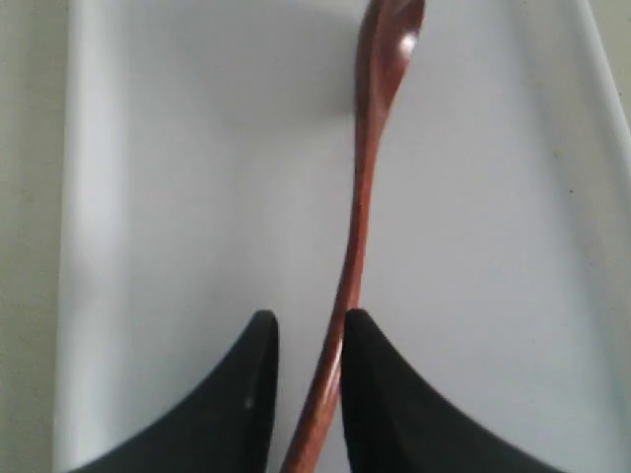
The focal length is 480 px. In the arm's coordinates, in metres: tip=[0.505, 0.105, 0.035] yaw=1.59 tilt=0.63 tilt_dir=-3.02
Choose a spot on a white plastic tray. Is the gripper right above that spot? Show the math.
White plastic tray: at (209, 157)
Where the gripper would land: (317, 347)
Error right in the picture ≈ -0.041 m
Error up in the picture ≈ 0.068 m
Picture right, in the arm's axes = (cos(yaw), sin(yaw)) = (cos(1.59), sin(1.59)) = (-0.019, 1.000)
Picture up, in the arm's axes = (-sin(yaw), cos(yaw)) = (-1.000, -0.019)
Move = error right · picture right + error up · picture up = -0.041 · (-0.019, 1.000) + 0.068 · (-1.000, -0.019) = (-0.067, -0.042) m
Target = tip + move = (0.505, 0.105) + (-0.067, -0.042) = (0.438, 0.063) m
Length of the move = √((-0.067)² + (-0.042)²) = 0.079 m
Lined up (within 0.02 m)? 0.079 ≥ 0.02, so no
